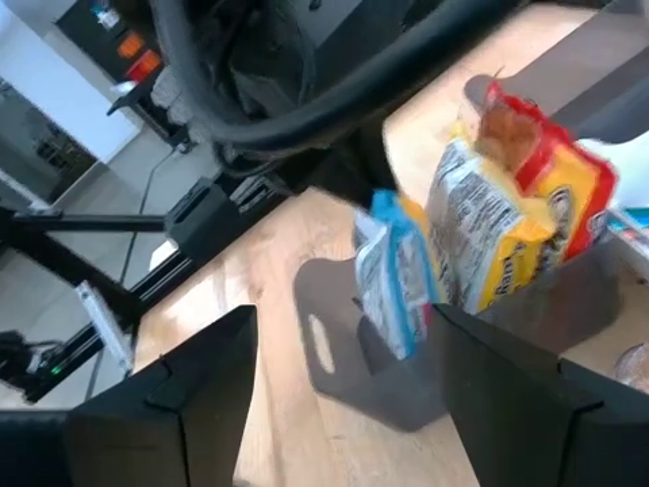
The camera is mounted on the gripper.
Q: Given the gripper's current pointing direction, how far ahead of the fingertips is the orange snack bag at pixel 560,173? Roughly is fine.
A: About 5 inches.
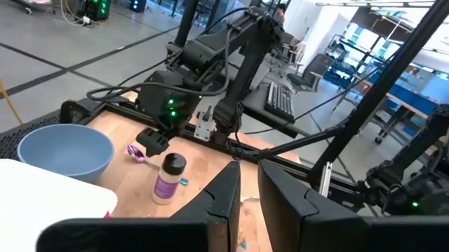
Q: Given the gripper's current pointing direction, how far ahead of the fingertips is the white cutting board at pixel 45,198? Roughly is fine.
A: About 7 inches.
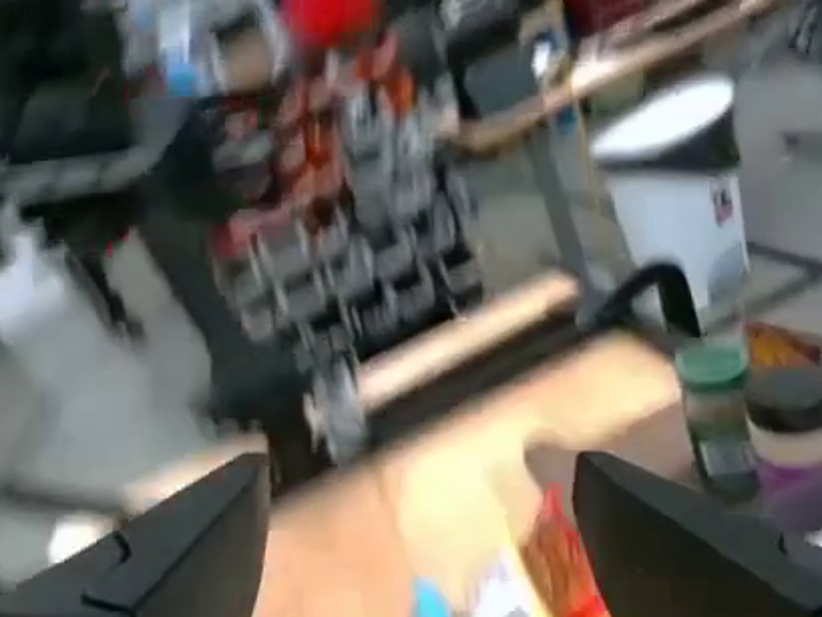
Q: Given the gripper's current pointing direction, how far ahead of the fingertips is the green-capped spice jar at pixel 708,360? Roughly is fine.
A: About 11 inches.
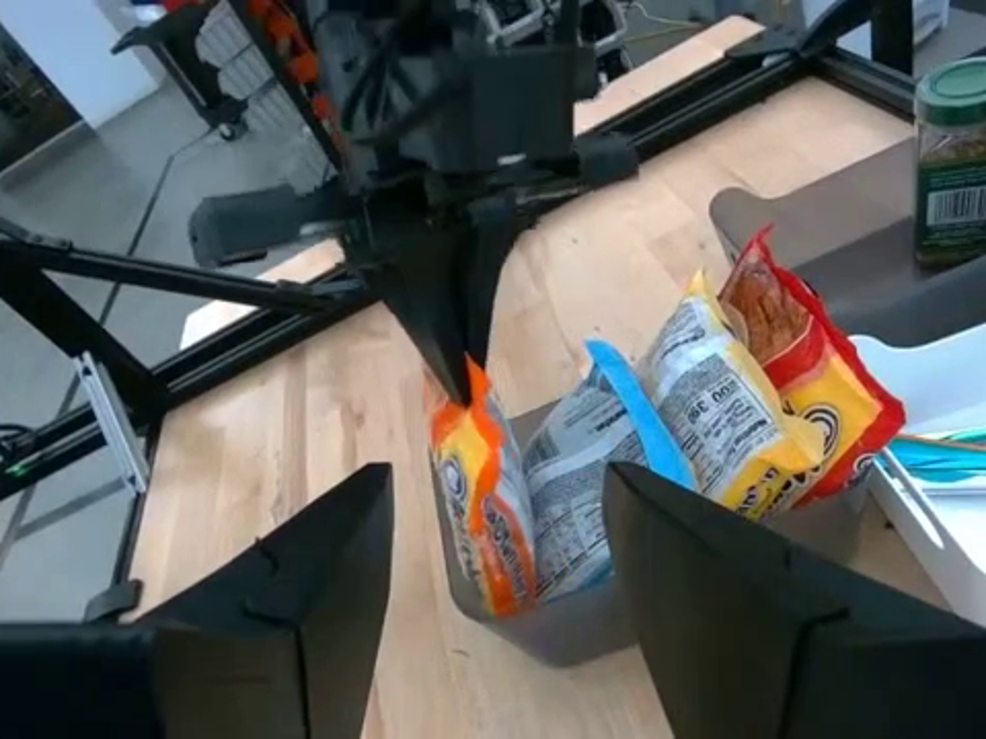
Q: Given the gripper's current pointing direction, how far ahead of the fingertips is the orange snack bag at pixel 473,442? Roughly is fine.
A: About 6 inches.
